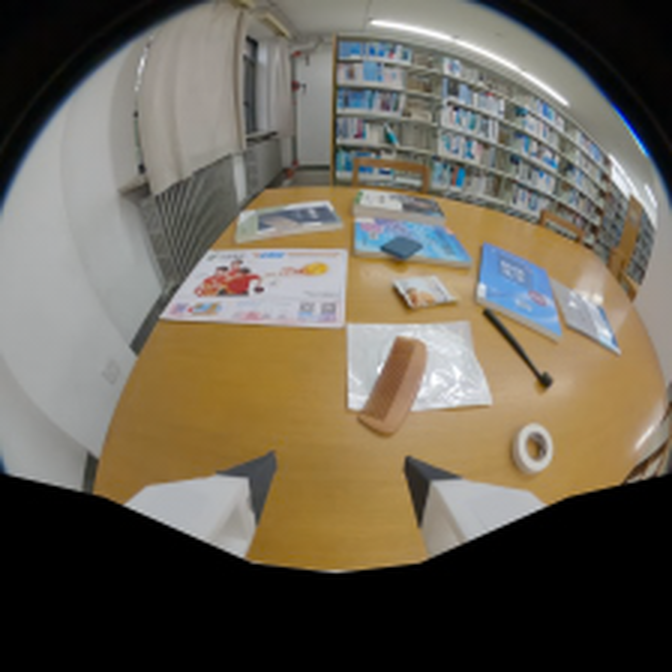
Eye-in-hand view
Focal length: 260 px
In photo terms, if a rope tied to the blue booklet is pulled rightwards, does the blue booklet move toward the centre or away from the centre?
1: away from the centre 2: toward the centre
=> 1
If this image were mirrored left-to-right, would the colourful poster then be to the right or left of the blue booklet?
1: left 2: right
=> 2
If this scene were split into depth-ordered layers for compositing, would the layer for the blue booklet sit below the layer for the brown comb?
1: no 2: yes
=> 2
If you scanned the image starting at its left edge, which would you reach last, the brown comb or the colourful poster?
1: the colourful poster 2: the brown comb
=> 2
